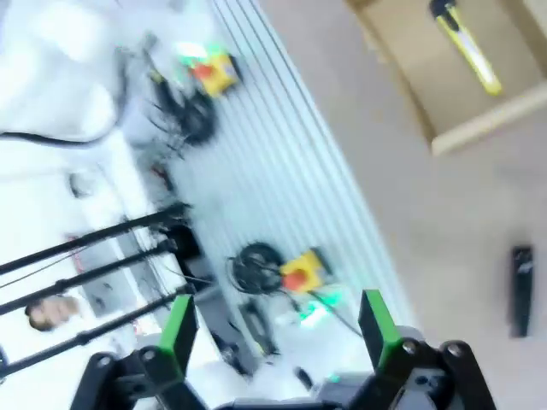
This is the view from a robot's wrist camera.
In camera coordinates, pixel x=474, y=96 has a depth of 309 millimeters.
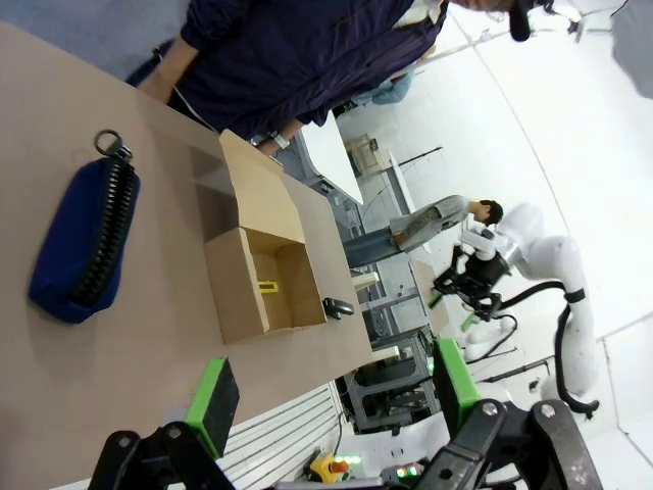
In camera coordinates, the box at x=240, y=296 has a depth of 588 millimeters.
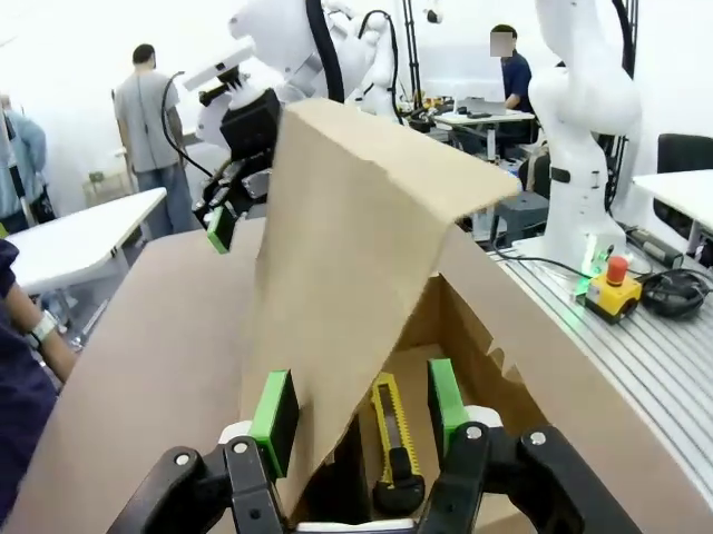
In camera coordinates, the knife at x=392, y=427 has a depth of 321 millimeters.
